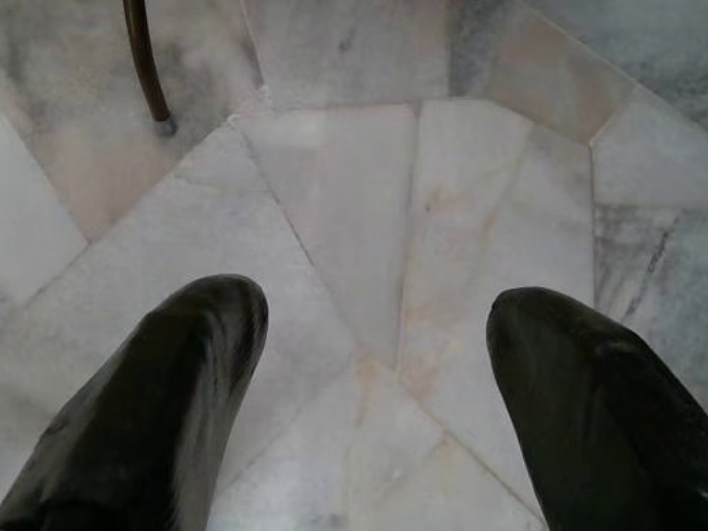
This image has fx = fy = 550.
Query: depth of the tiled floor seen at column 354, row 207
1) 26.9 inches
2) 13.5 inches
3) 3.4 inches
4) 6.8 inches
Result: 1
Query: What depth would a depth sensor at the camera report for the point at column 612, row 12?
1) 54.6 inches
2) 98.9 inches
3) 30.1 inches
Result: 3
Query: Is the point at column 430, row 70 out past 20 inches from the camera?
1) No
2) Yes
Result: 2
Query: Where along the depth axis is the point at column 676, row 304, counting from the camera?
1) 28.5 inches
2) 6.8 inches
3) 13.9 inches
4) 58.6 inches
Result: 1
